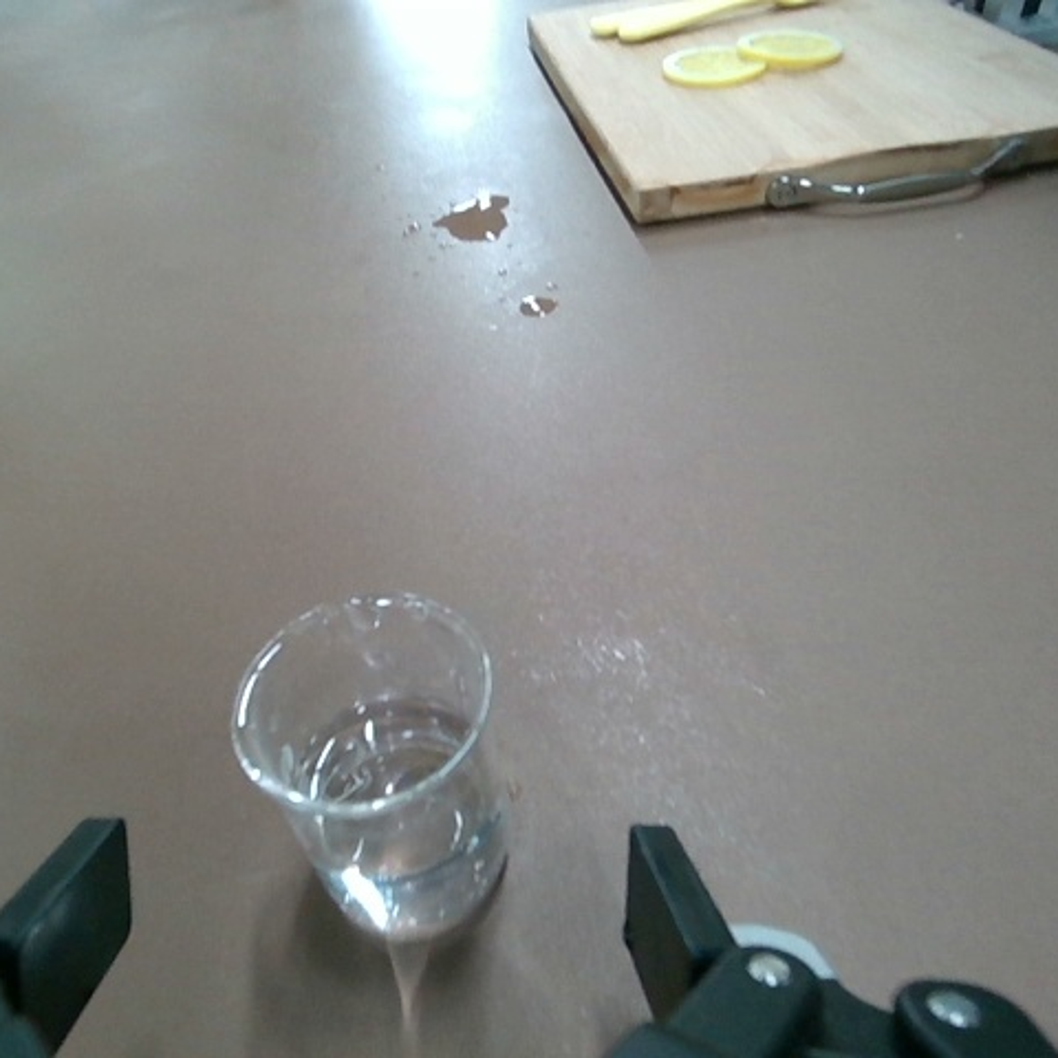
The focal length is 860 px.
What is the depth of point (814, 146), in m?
0.40
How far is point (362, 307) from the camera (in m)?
0.38
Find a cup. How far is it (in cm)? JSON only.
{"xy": [378, 763], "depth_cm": 19.9}
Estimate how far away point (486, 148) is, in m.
0.49
